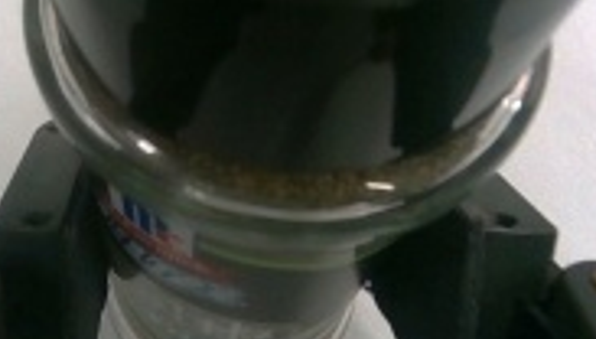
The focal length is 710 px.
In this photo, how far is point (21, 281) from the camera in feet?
0.21

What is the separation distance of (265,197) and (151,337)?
5.0 centimetres

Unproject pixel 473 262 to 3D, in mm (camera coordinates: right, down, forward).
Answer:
(17, 9, 73)

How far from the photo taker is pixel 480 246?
73 mm

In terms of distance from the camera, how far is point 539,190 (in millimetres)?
144

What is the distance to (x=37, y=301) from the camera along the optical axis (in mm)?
65

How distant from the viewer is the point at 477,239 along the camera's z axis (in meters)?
0.07

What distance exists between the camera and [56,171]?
3.01 inches

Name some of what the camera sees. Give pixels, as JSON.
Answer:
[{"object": "spice jar", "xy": [252, 226]}]

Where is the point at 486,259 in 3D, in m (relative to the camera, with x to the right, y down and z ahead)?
(0.018, 0.009, 0.073)

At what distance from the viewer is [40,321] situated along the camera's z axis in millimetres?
66

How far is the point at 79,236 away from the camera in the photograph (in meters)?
0.07

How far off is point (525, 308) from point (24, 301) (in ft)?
0.16

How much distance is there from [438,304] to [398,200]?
3.0 centimetres
